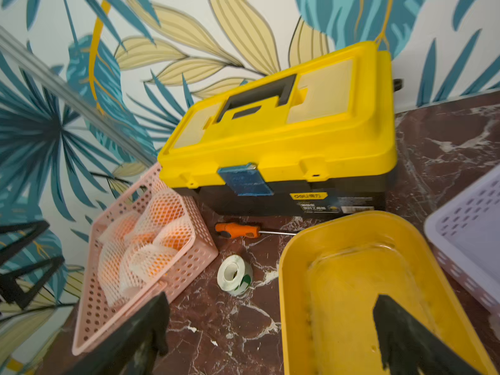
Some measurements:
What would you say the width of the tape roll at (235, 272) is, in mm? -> 58 mm
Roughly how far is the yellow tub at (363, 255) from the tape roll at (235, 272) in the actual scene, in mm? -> 203 mm
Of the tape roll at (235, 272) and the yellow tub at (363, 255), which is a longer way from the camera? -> the tape roll
